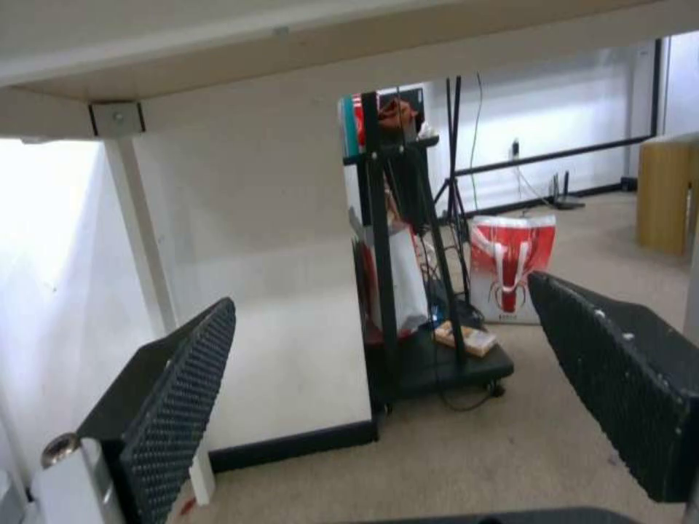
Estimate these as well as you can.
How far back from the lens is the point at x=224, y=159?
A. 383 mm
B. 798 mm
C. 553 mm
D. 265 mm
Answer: B. 798 mm
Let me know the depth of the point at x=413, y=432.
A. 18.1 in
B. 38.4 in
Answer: B. 38.4 in
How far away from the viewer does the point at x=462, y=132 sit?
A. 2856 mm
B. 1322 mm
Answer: A. 2856 mm
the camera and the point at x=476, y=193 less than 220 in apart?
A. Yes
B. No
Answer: A. Yes
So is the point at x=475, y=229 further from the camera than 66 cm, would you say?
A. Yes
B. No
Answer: A. Yes
